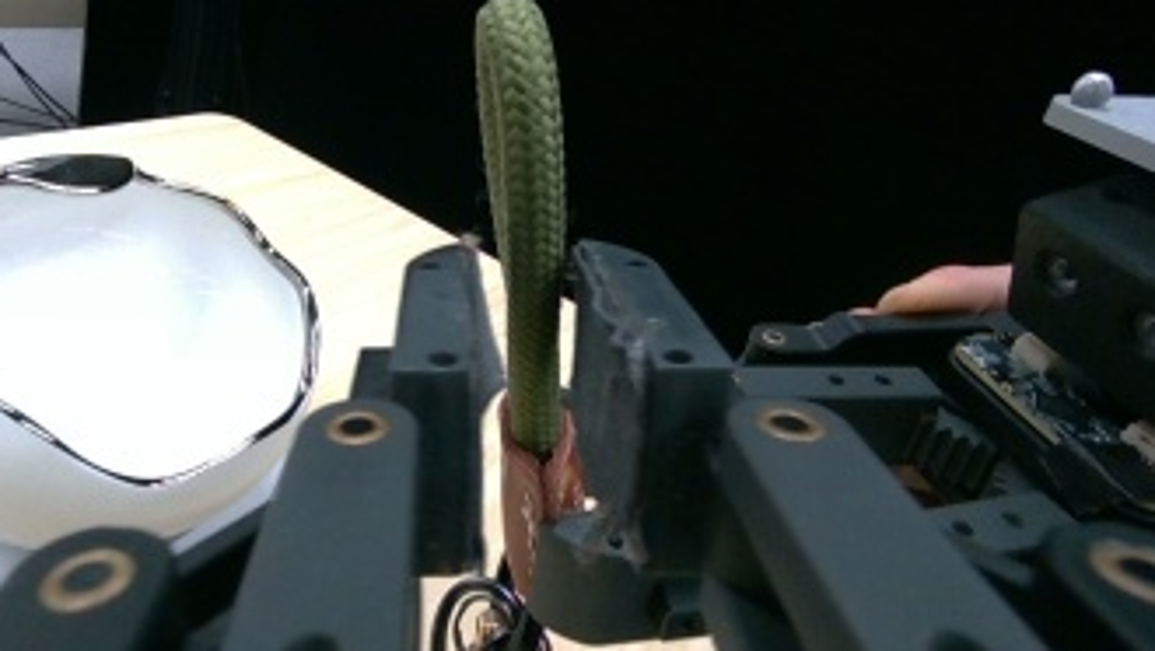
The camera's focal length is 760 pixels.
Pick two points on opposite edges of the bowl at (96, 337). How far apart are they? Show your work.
Physical span ≈ 13.0 cm
Edges: (15, 542), (166, 185)
Span in pixels = √((166 - 15)² + (542 - 185)²) = 388 px
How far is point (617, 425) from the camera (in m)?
0.081
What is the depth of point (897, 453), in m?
0.159
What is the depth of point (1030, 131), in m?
0.759
